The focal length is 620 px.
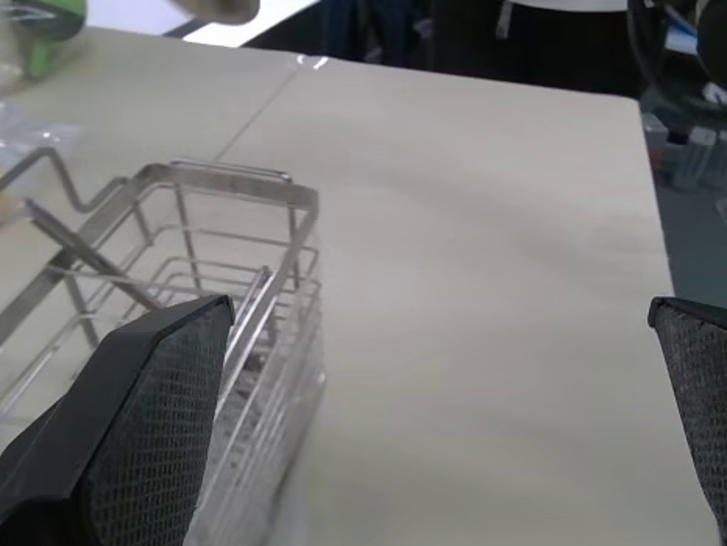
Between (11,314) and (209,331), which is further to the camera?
(11,314)

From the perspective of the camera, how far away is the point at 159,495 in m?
0.073

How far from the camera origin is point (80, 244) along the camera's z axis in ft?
0.778

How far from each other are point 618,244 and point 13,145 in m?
0.463

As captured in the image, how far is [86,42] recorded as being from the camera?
755mm

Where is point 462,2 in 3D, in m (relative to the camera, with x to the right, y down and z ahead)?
(0.144, -0.395, 0.893)

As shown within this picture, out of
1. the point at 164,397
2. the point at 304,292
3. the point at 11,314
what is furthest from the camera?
the point at 304,292

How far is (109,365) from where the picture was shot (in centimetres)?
7.1

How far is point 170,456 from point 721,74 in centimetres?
29.8

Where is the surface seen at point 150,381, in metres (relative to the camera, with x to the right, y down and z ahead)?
(-0.024, 0.012, 0.071)

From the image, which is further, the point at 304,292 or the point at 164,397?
the point at 304,292

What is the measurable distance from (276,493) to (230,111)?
1.414 ft

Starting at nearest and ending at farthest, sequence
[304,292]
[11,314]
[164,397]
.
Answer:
1. [164,397]
2. [11,314]
3. [304,292]

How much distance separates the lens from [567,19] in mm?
844

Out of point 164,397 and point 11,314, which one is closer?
point 164,397

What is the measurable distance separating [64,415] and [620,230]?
486mm

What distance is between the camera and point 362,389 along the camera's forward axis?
0.356 m

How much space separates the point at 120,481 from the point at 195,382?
0.077ft

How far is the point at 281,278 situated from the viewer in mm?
228

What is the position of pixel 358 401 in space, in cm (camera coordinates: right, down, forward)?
(-0.3, 7.3, 34.9)

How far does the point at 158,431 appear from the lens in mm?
73

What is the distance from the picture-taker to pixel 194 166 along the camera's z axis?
28.0 centimetres
